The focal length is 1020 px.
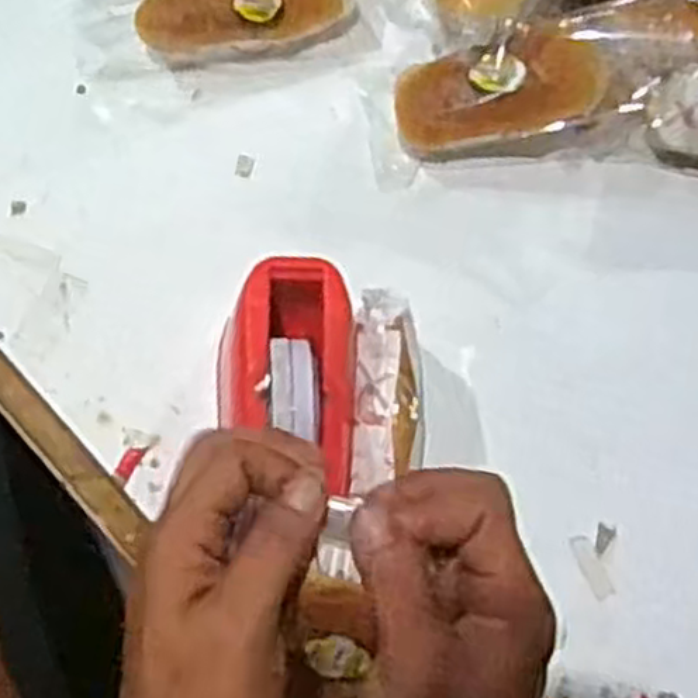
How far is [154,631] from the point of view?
0.350 meters

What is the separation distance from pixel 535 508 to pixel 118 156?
1.207 ft

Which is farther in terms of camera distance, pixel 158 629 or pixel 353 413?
pixel 353 413

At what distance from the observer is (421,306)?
713mm

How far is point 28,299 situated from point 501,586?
415 mm

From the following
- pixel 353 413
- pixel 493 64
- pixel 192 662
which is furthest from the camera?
pixel 493 64

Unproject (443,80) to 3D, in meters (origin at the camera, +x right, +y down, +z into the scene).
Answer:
(0.065, -0.185, 0.697)

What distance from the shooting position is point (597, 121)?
0.739 metres

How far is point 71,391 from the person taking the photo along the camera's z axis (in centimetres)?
65.9

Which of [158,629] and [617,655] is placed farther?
[617,655]

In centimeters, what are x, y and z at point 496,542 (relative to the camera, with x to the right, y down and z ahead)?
(5.1, 6.7, 39.0)

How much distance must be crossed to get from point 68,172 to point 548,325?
13.88 inches

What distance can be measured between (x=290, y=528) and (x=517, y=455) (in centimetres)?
34.8

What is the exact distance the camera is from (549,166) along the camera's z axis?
2.479 ft

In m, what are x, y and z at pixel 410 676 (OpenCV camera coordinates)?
(0.019, 0.108, 0.368)

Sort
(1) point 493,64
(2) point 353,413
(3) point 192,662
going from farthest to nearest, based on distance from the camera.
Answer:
(1) point 493,64
(2) point 353,413
(3) point 192,662

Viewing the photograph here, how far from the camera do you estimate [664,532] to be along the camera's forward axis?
69.6 centimetres

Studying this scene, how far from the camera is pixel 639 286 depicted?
29.84 inches

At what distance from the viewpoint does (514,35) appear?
68.2 centimetres

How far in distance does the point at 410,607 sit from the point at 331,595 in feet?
0.102

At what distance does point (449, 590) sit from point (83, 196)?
439mm

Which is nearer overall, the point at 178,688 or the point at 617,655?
the point at 178,688

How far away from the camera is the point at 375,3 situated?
0.753 m
